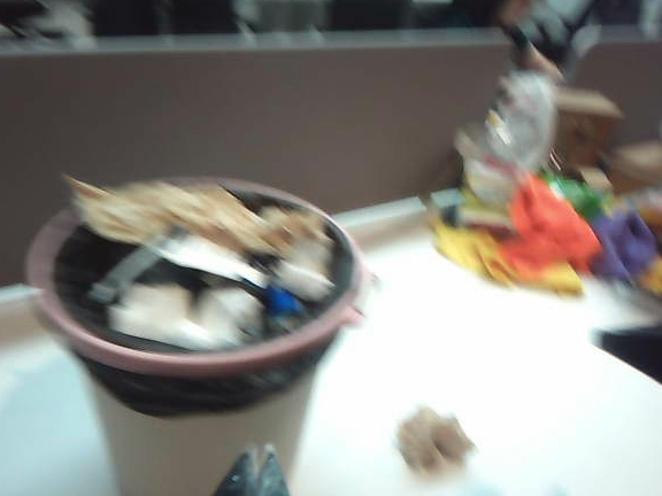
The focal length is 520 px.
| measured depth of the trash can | 385 millimeters |
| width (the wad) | 76 millimeters |
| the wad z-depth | 574 millimeters |
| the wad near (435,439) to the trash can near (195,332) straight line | 324 millimeters |
